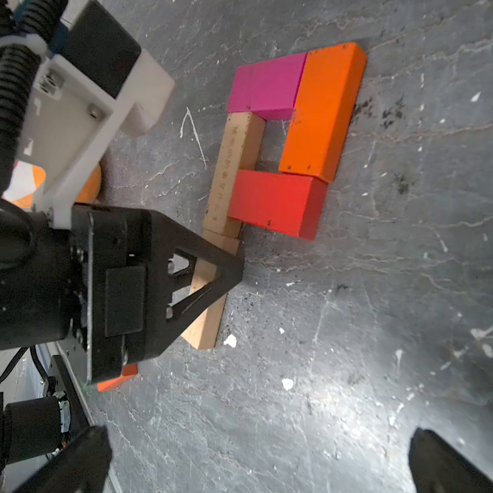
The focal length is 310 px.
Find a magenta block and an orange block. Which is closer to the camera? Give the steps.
Magenta block: pixel (266, 83), depth: about 19.2 cm
Orange block: pixel (333, 65), depth: about 15.8 cm
Depths: 15.8 < 19.2
Closer to the camera: orange block
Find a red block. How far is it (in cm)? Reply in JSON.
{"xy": [275, 200], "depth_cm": 17.8}
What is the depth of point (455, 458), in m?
0.08
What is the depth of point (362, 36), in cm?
16.6
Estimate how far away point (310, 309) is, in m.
0.17
